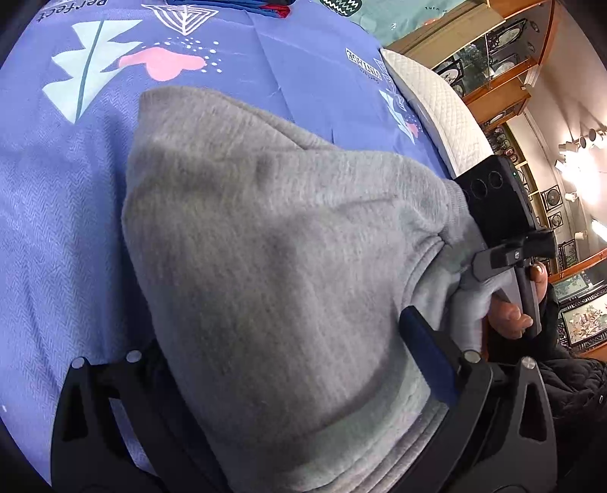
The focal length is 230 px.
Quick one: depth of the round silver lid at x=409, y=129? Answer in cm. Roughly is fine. I can't find the round silver lid in this picture.
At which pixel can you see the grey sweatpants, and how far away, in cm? x=265, y=246, 9 cm
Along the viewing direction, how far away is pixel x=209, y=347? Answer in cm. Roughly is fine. 7 cm
